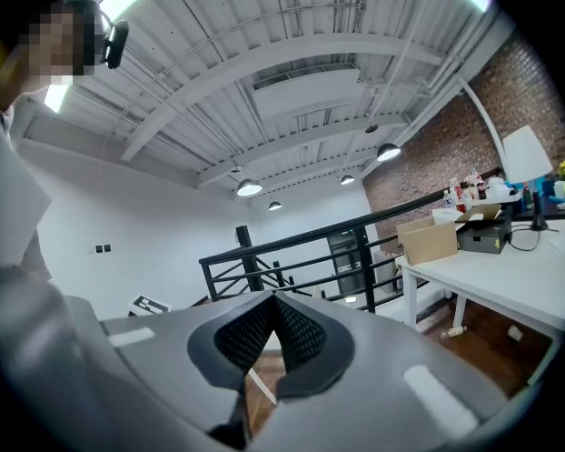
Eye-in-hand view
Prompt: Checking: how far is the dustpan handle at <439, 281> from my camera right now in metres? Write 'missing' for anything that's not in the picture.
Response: missing

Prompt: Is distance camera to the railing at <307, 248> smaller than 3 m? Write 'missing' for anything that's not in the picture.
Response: Nope.

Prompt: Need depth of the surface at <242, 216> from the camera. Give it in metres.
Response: 5.24 m.

